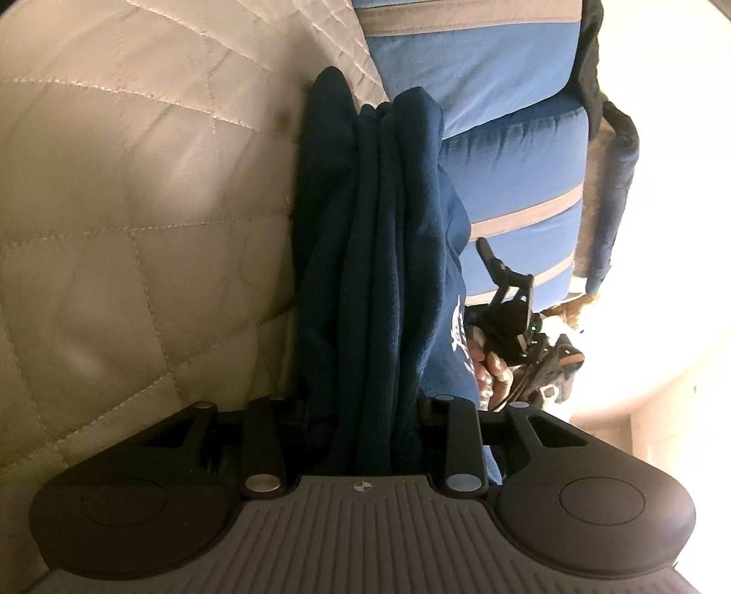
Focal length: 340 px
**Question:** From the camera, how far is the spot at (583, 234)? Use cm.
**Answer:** 71.9

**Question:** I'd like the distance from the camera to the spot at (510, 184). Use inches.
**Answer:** 18.9

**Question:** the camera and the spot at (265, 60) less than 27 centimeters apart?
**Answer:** yes

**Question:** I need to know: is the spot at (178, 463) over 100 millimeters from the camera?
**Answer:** no

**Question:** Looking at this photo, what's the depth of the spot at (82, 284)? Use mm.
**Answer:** 61

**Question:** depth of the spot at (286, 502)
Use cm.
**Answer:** 5.5

